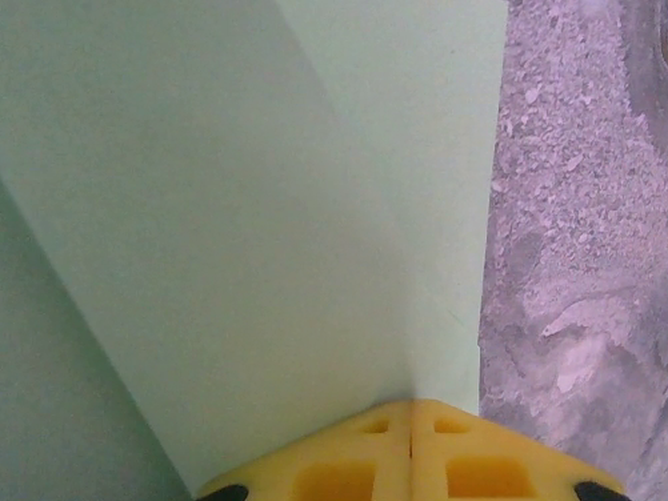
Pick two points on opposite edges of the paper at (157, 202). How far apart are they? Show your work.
True span: about 3.5 cm
Opposite edges: (52, 265), (330, 101)
Span in the image = sqrt((330 - 52)^2 + (265 - 101)^2) = 323 px
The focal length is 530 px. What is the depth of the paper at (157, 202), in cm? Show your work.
Distance = focal length * true span / span in the image = 530 * 3.5 / 323 = 5.7 cm
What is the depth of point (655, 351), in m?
0.180
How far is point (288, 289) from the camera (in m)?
0.068
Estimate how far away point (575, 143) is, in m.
0.109
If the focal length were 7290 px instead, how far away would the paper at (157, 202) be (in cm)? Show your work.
Distance = focal length * true span / span in the image = 7290 * 3.5 / 323 = 79.0 cm
